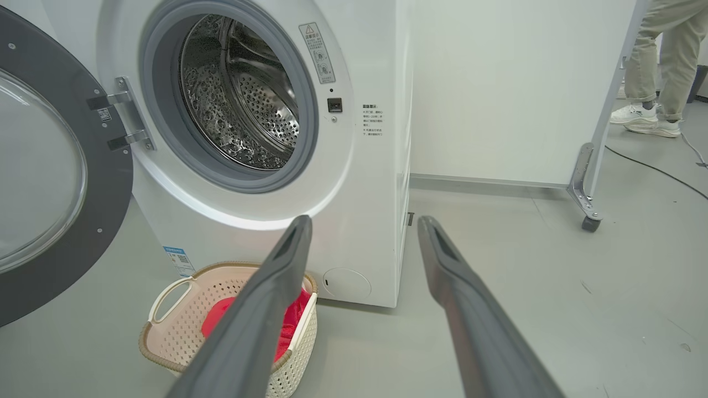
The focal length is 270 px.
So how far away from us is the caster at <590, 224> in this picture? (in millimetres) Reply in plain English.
795 mm or so.

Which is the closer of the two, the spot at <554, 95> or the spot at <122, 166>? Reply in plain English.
The spot at <122, 166> is nearer the lens.

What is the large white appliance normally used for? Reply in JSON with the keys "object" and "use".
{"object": "washing machine", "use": "washing clothes and other laundry"}

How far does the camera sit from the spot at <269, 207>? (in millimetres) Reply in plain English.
The depth is 527 mm.

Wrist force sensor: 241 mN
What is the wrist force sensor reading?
The wrist force sensor reads 241 mN.

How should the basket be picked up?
Grip its rim or handle gently.

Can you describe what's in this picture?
A gripper is in front of an open front-loading washing machine, with a basket holding red fabric on the floor and a person's legs visible in the background.

